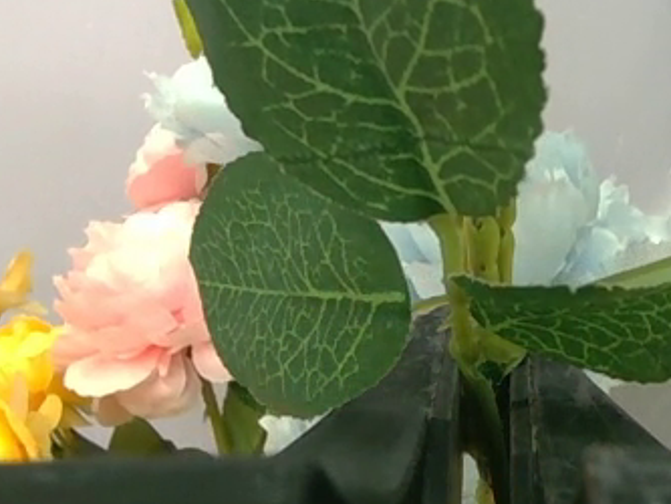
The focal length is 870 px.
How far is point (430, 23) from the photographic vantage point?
87mm

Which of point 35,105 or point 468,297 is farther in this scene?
point 35,105

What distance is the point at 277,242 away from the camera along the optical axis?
0.395 feet

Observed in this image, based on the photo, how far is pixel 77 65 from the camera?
1.736 ft

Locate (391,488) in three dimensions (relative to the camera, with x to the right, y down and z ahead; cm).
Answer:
(0.5, 1.9, 7.2)

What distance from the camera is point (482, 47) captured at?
0.086 meters

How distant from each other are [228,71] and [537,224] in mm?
99

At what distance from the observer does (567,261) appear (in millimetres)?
190

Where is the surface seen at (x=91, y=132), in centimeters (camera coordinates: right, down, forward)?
(-14.0, -7.2, 54.4)

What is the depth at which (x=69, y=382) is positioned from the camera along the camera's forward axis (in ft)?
0.896

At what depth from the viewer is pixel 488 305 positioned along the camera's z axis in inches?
4.16

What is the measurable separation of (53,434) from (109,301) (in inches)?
1.80

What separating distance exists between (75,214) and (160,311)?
30.2cm

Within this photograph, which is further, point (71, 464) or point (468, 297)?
point (468, 297)

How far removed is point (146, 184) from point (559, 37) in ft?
1.776

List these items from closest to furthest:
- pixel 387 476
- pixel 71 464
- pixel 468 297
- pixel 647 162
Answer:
pixel 71 464
pixel 387 476
pixel 468 297
pixel 647 162

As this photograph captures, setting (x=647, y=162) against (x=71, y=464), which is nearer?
(x=71, y=464)

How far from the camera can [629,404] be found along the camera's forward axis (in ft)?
2.372

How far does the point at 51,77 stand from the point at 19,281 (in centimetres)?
19.5

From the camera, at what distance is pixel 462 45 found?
0.087 meters

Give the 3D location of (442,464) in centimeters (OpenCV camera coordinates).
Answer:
(1.1, 2.2, 9.1)

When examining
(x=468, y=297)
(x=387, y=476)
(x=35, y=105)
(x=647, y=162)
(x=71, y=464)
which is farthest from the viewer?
(x=647, y=162)
